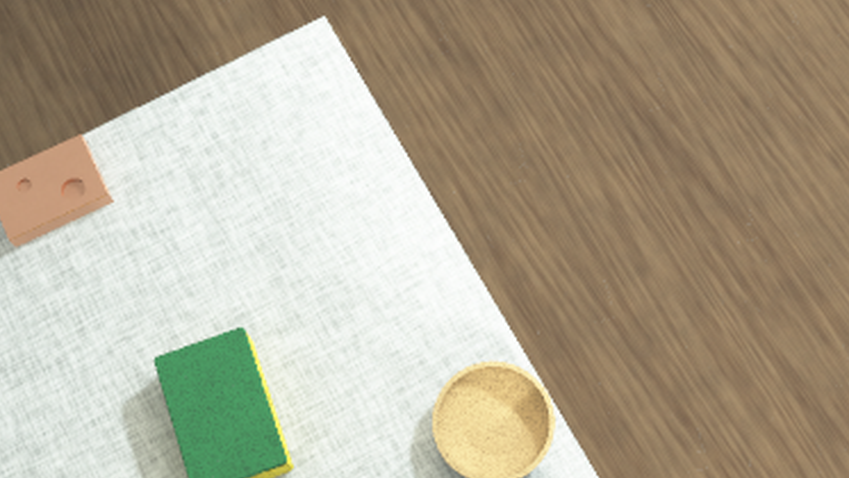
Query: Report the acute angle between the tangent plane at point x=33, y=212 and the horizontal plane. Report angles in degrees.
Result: 1
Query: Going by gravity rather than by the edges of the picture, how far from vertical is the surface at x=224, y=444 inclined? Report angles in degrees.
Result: 90
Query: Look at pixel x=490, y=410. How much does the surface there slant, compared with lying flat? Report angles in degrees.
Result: 1
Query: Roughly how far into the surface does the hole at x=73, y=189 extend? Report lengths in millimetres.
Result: 6
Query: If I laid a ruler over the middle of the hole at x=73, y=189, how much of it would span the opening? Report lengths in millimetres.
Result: 19
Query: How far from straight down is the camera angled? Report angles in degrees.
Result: 19
